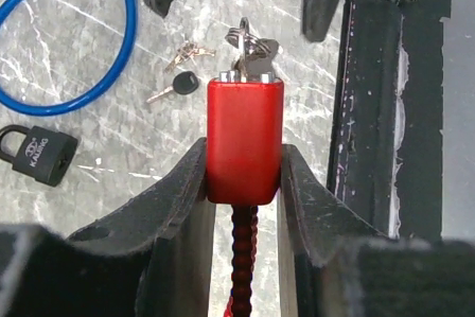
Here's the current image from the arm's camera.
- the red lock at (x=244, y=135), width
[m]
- 0.018 m
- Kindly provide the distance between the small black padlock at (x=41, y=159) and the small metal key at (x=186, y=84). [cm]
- 17.4 cm
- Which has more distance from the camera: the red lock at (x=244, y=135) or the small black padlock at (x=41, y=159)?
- the small black padlock
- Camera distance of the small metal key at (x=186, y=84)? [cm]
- 53.7 cm
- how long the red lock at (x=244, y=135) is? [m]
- 0.030 m
